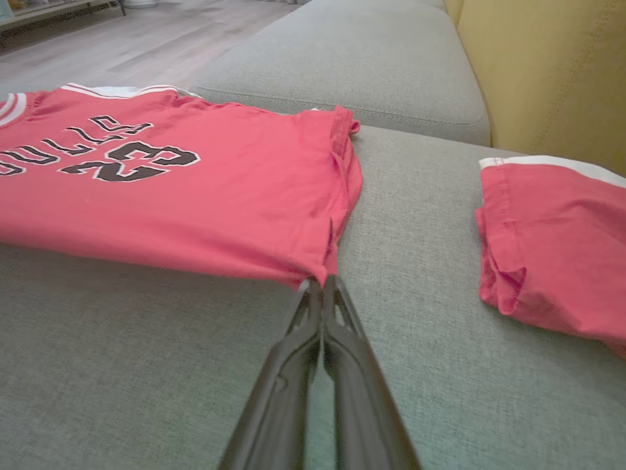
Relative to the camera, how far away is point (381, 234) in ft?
0.763

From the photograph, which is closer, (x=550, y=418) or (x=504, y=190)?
(x=550, y=418)

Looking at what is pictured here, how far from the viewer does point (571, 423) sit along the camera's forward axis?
0.484 feet

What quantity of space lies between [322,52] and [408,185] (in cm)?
47.1

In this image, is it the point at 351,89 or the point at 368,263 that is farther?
the point at 351,89

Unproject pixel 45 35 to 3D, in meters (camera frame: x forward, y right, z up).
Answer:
(2.114, -1.719, 1.285)

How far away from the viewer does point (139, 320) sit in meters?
0.178

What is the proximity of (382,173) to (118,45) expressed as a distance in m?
2.310

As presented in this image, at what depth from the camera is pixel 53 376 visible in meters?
0.158

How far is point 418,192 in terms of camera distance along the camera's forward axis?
0.904ft

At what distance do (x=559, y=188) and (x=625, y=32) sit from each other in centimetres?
30.7

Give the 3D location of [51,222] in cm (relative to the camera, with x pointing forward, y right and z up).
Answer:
(16.4, -13.3, 0.6)

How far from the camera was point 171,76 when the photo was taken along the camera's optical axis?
5.155 feet

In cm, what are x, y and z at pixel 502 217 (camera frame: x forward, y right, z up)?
(22.0, 13.1, 1.2)

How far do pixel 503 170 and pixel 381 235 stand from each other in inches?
4.19

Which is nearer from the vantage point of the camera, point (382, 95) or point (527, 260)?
point (527, 260)

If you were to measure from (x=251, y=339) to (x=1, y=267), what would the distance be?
0.567 feet

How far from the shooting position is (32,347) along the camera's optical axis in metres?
0.167

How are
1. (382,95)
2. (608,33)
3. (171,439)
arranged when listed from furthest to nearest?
(382,95) > (608,33) > (171,439)

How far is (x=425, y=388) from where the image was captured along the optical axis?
6.18 inches

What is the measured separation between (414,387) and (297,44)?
0.688 m

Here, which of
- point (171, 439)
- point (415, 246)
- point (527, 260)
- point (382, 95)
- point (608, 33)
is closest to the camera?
point (171, 439)

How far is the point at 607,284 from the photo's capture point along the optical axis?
0.167 metres
